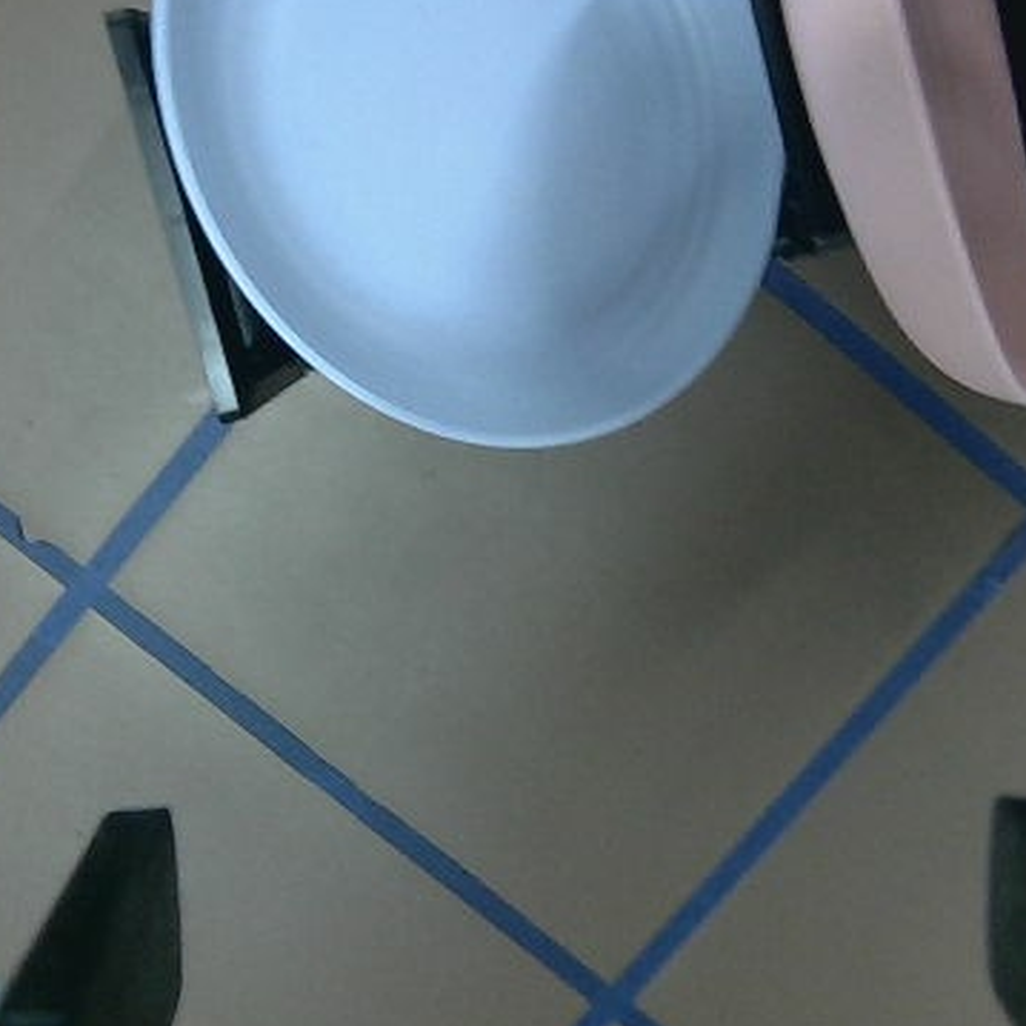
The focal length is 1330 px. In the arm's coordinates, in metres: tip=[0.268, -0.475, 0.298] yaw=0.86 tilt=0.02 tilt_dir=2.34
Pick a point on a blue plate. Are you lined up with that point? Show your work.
Blue plate: pixel (464, 98)
Spot straight below the gripper: (512, 438)
Offset right in the picture: about -0.014 m
Offset up in the picture: about 0.112 m
Picture right, in the arm's axes = (cos(yaw), sin(yaw)) = (cos(0.86), sin(0.86)) = (0.652, 0.758)
Picture up, in the arm's axes = (-sin(yaw), cos(yaw)) = (-0.758, 0.652)
Move = offset right * picture right + offset up * picture up = -0.014 * (0.652, 0.758) + 0.112 * (-0.758, 0.652) = (-0.094, 0.062) m
Target = tip + move = (0.268, -0.475) + (-0.094, 0.062) = (0.174, -0.413) m
Distance to move = sqrt((-0.094)^2 + 0.062^2) = 0.113 m
Lined up (within 0.02 m)? 0.113 >= 0.02, so no
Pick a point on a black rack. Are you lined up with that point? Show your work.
Black rack: pixel (184, 267)
Spot straight below the gripper: (512, 438)
Offset right in the picture: about -0.095 m
Offset up in the picture: about 0.064 m
Picture right, in the arm's axes = (cos(yaw), sin(yaw)) = (cos(0.86), sin(0.86)) = (0.652, 0.758)
Picture up, in the arm's axes = (-sin(yaw), cos(yaw)) = (-0.758, 0.652)
Move = offset right * picture right + offset up * picture up = -0.095 * (0.652, 0.758) + 0.064 * (-0.758, 0.652) = (-0.110, -0.030) m
Target = tip + move = (0.268, -0.475) + (-0.110, -0.030) = (0.158, -0.505) m
Distance to move = sqrt((-0.110)^2 + (-0.030)^2) = 0.114 m
Lined up (within 0.02 m)? 0.114 >= 0.02, so no
